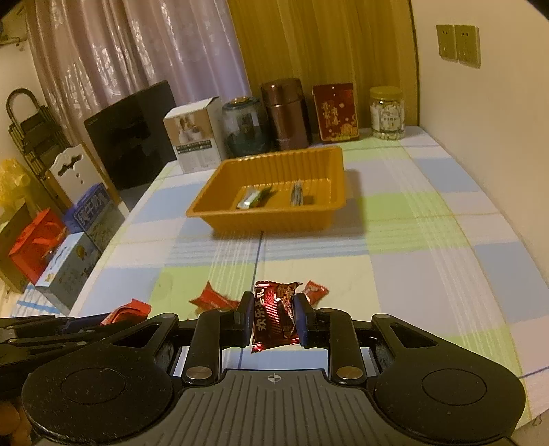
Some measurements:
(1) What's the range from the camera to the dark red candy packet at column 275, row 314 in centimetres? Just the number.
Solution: 13
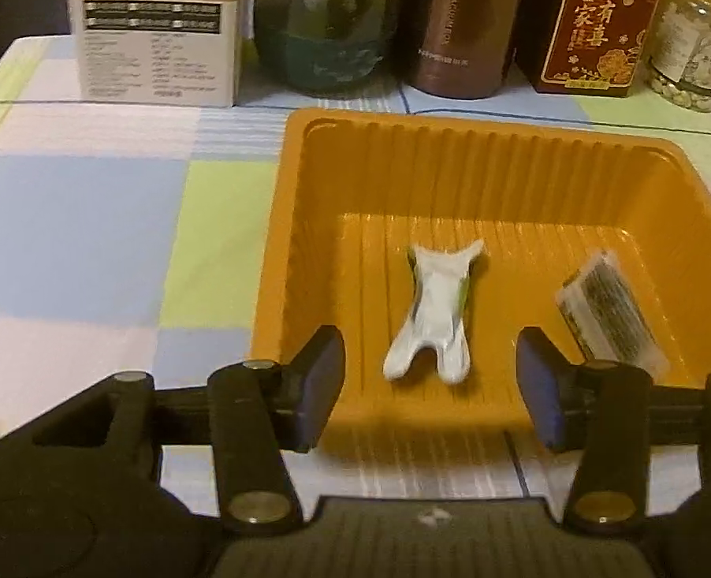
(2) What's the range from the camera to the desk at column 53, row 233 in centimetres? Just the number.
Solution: 34
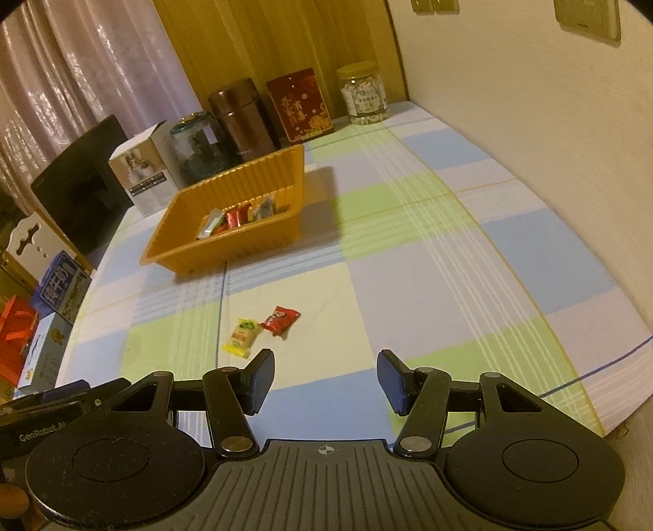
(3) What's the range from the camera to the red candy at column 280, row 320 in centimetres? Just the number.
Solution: 33
